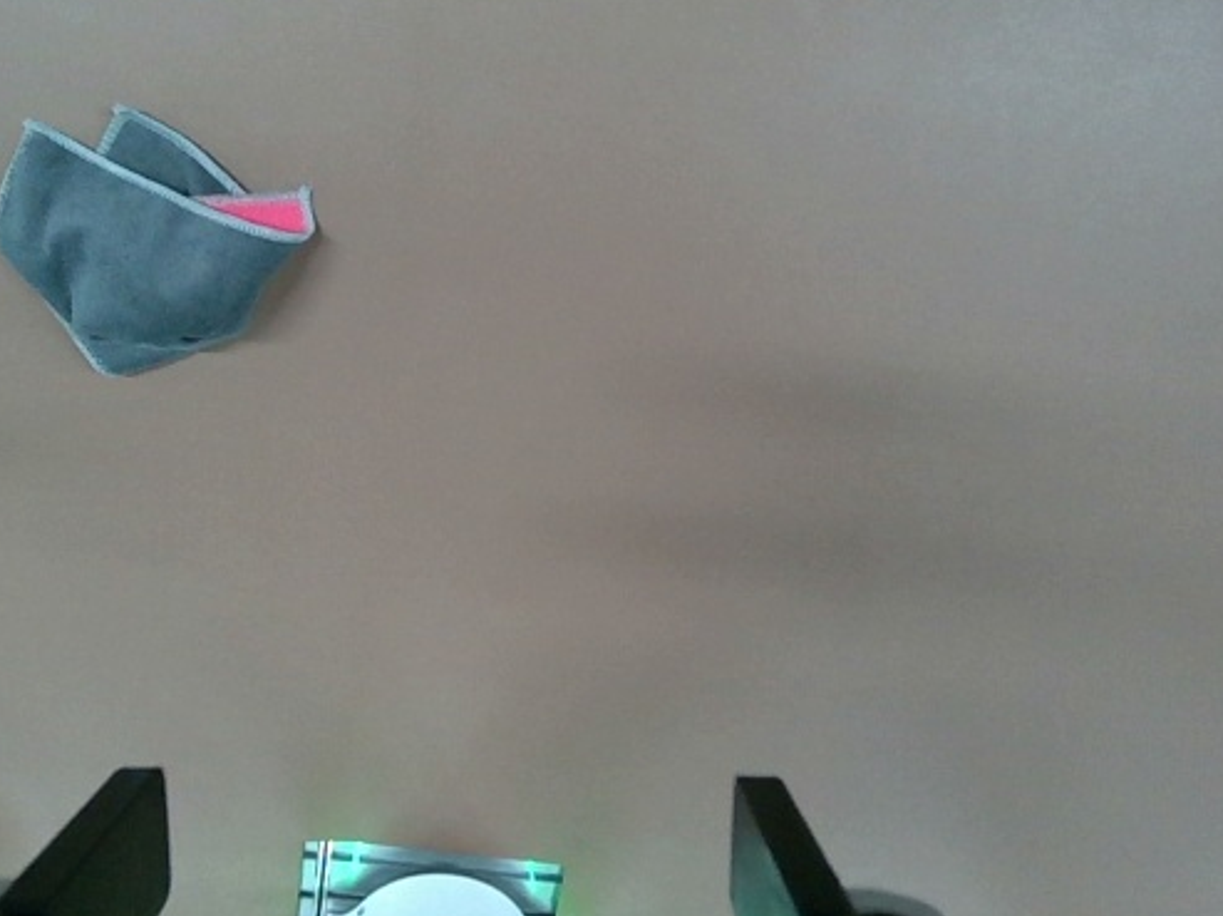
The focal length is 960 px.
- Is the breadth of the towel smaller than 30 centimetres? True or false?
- True.
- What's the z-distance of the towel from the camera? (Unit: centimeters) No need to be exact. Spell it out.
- Fifty-three centimetres.
